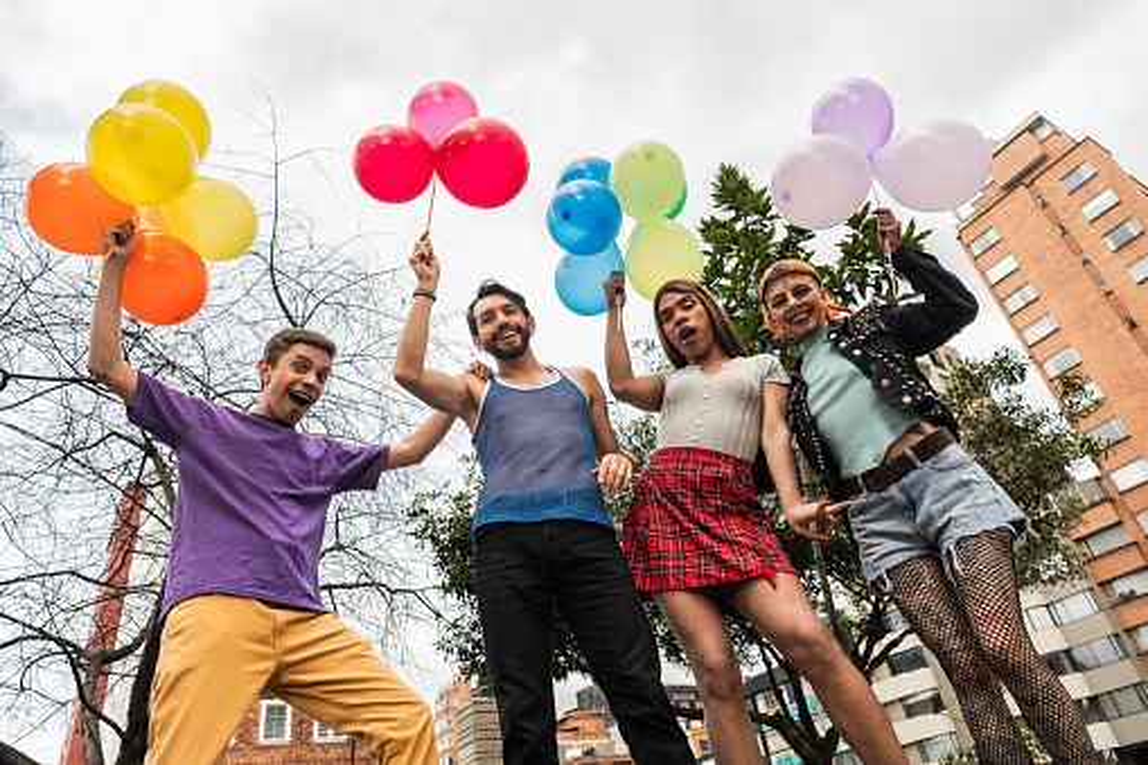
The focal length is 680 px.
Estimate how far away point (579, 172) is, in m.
3.686
